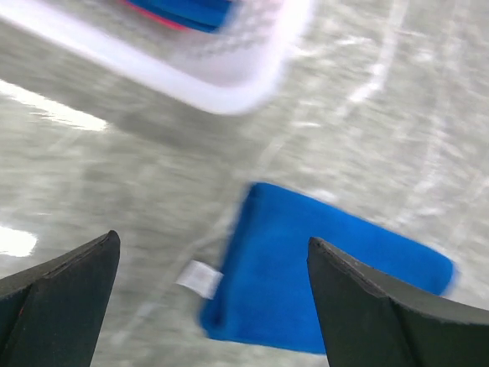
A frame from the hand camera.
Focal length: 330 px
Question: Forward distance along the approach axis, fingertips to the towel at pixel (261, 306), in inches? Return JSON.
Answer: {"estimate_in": 1.8}

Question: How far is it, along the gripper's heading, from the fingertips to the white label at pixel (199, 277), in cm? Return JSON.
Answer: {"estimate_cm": 5.4}

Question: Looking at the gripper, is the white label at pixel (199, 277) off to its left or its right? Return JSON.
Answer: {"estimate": "left"}

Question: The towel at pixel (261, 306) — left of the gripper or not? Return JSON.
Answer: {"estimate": false}

